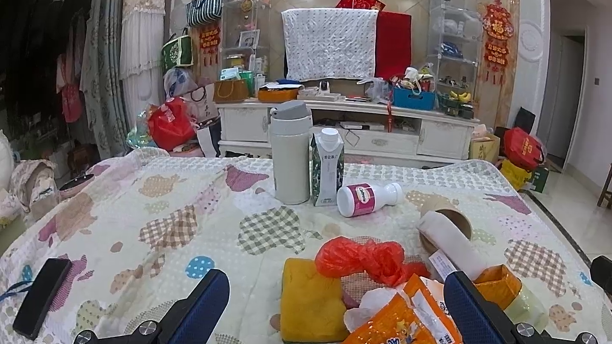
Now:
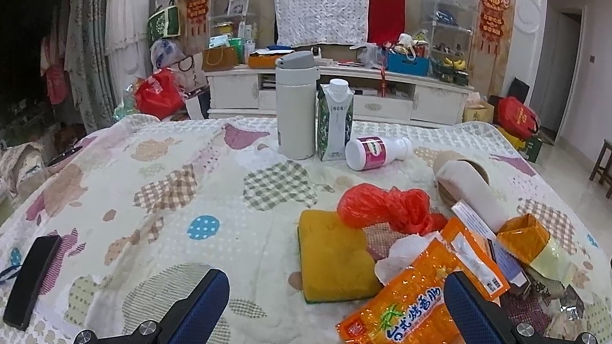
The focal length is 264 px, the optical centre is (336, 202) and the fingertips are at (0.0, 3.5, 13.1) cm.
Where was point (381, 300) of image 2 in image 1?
out of view
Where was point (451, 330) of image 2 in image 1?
out of view
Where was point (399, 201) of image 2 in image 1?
[371, 255]
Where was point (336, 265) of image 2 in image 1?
[309, 312]
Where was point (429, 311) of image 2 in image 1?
out of view
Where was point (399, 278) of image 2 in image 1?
[364, 327]
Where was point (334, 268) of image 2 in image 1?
[307, 315]
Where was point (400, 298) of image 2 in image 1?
out of view
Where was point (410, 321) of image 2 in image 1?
out of view
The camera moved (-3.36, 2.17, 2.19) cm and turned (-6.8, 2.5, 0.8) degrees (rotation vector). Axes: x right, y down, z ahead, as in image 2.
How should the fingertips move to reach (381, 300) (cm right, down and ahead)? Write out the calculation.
In image 1: out of view, so can't triangulate
Depth by eye ≈ 19.6 cm
Right of the camera ≈ 3.5 cm
Down from the camera ≈ 7.7 cm
From the fingertips = (right, down, depth) − fingertips = (3.5, 7.7, 19.6) − (0.0, 3.5, 13.1) = (3.5, 4.2, 6.5) cm
Between the fingers? no
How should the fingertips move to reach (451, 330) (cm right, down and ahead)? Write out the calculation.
In image 1: out of view, so can't triangulate
Depth by eye ≈ 15.2 cm
Right of the camera ≈ 7.7 cm
Down from the camera ≈ 8.6 cm
From the fingertips = (right, down, depth) − fingertips = (7.7, 8.6, 15.2) − (0.0, 3.5, 13.1) = (7.7, 5.1, 2.1) cm
Between the fingers? no
